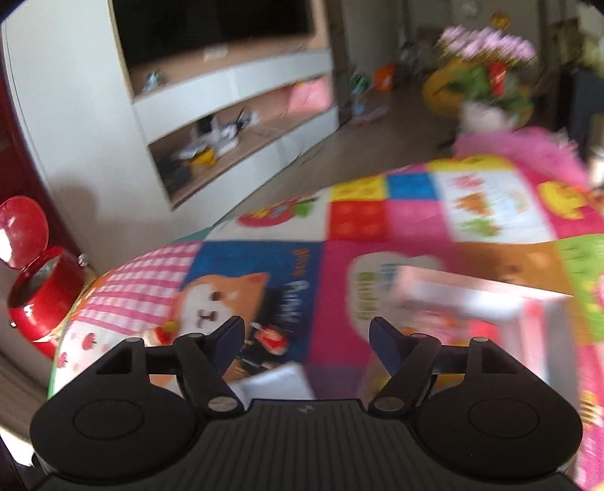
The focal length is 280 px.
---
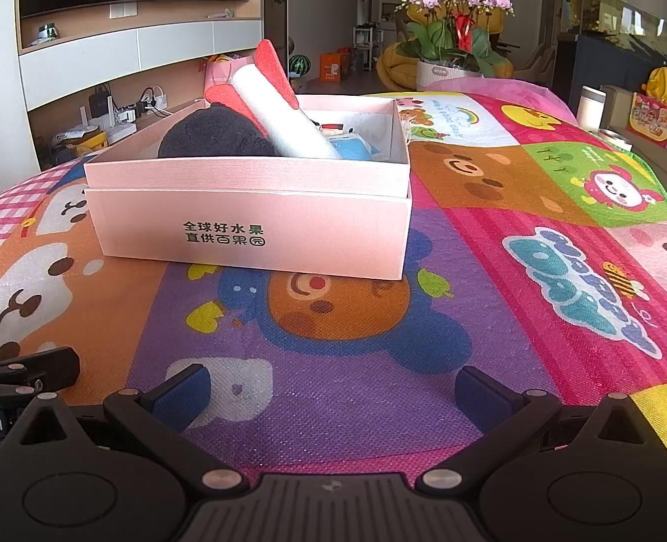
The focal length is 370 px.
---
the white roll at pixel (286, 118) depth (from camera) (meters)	0.22
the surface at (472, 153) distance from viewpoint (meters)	0.44
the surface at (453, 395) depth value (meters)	0.15
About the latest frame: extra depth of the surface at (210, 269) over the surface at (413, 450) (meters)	0.09
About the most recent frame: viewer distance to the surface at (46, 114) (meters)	1.07
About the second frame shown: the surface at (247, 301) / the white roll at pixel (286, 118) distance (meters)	0.12
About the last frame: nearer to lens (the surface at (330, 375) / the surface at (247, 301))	surface at (330, 375)
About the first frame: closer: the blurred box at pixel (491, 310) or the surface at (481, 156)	blurred box at pixel (491, 310)
